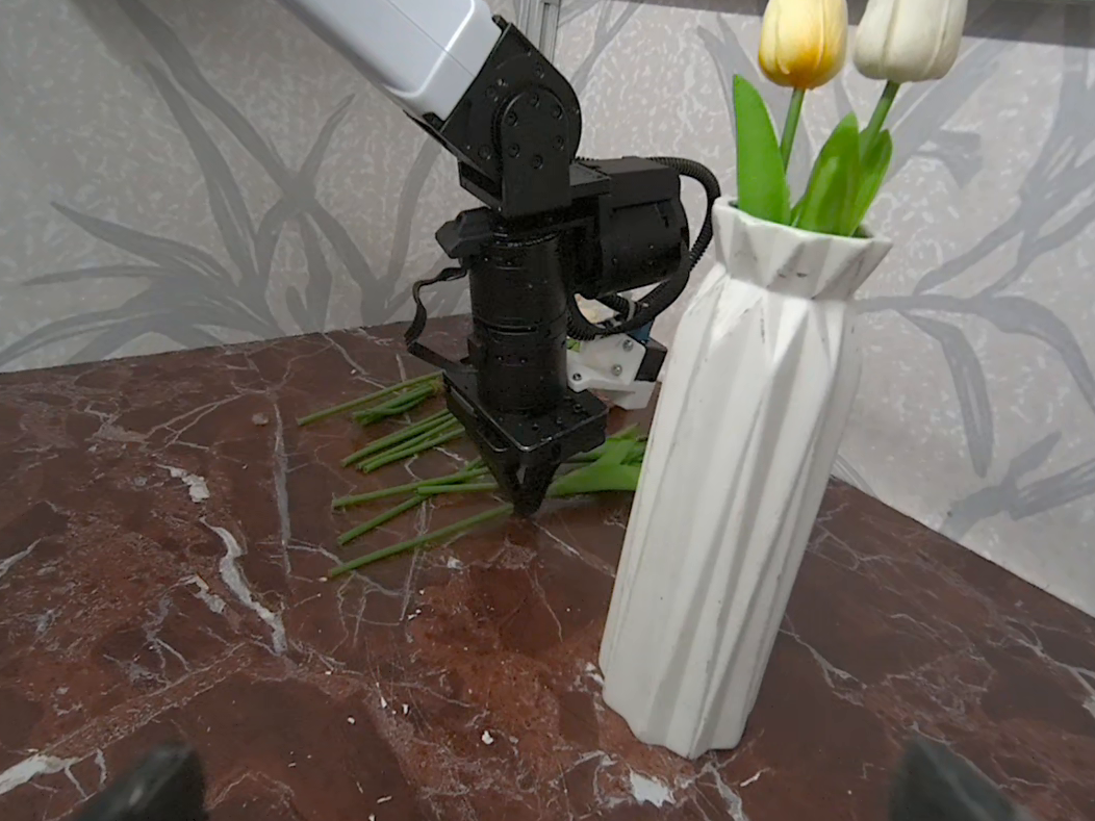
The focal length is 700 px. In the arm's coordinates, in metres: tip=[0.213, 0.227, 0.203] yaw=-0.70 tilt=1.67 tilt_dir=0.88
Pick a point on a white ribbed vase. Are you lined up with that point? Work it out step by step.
White ribbed vase: at (740, 478)
Where the gripper would land if lowered straight down: below the picture
Offset right in the picture ≈ 0.096 m
Offset up in the picture ≈ 0.188 m
Picture right, in the arm's axes = (cos(yaw), sin(yaw)) = (cos(-0.70), sin(-0.70)) = (0.765, -0.644)
Picture up, in the arm's axes = (-sin(yaw), cos(yaw)) = (0.644, 0.765)
Move = offset right · picture right + offset up · picture up = 0.096 · (0.765, -0.644) + 0.188 · (0.644, 0.765) = (0.195, 0.082) m
Goal = tip + move = (0.213, 0.227) + (0.195, 0.082) = (0.408, 0.309) m
Distance to move = √(0.195² + 0.082²) = 0.212 m
Lined up (within 0.02 m)? 0.212 ≥ 0.02, so no
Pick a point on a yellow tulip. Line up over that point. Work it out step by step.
Yellow tulip: at (806, 25)
Where the gripper would land if lowered straight down: below the picture
Offset right in the picture ≈ 0.097 m
Offset up in the picture ≈ 0.237 m
Picture right, in the arm's axes = (cos(yaw), sin(yaw)) = (cos(-0.70), sin(-0.70)) = (0.765, -0.644)
Picture up, in the arm's axes = (-sin(yaw), cos(yaw)) = (0.644, 0.765)
Move = offset right · picture right + offset up · picture up = 0.097 · (0.765, -0.644) + 0.237 · (0.644, 0.765) = (0.227, 0.119) m
Goal = tip + move = (0.213, 0.227) + (0.227, 0.119) = (0.440, 0.346) m
Distance to move = √(0.227² + 0.119²) = 0.256 m
Already lined up (within 0.02 m)? 0.256 ≥ 0.02, so no
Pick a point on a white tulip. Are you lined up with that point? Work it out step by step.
White tulip: at (912, 9)
Where the gripper would land if lowered straight down: below the picture
Offset right in the picture ≈ 0.112 m
Offset up in the picture ≈ 0.186 m
Picture right, in the arm's axes = (cos(yaw), sin(yaw)) = (cos(-0.70), sin(-0.70)) = (0.765, -0.644)
Picture up, in the arm's axes = (-sin(yaw), cos(yaw)) = (0.644, 0.765)
Move = offset right · picture right + offset up · picture up = 0.112 · (0.765, -0.644) + 0.186 · (0.644, 0.765) = (0.205, 0.070) m
Goal = tip + move = (0.213, 0.227) + (0.205, 0.070) = (0.418, 0.297) m
Distance to move = √(0.205² + 0.070²) = 0.217 m
Lined up (within 0.02 m)? 0.217 ≥ 0.02, so no
